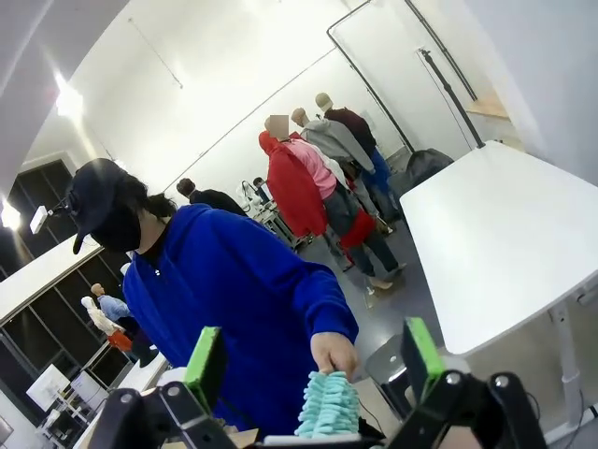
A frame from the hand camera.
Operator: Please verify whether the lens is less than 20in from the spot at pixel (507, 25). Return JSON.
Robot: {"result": false}
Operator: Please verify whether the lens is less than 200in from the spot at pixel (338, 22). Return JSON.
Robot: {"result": true}
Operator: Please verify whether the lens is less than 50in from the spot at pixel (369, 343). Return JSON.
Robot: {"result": false}
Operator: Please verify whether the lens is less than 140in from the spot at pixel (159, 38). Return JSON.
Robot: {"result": false}
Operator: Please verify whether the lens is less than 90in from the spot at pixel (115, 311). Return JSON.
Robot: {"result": false}
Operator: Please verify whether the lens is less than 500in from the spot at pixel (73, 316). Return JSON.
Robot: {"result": true}
